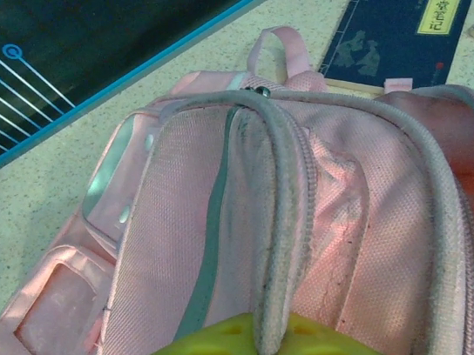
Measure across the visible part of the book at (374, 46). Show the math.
Physical span ≈ 12.9 cm
Edge pixels: (328, 46), (456, 46)
Apparent span = 456 - 328 = 128 px
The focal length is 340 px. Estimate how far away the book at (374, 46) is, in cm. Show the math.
Distance = focal length * physical span / apparent span = 340 * 12.9 / 128 = 34.3 cm
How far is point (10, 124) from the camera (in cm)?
44.1
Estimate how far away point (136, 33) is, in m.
0.44
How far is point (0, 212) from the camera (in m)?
0.41
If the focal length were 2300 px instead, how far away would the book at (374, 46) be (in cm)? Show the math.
Distance = focal length * physical span / apparent span = 2300 * 12.9 / 128 = 231.8 cm
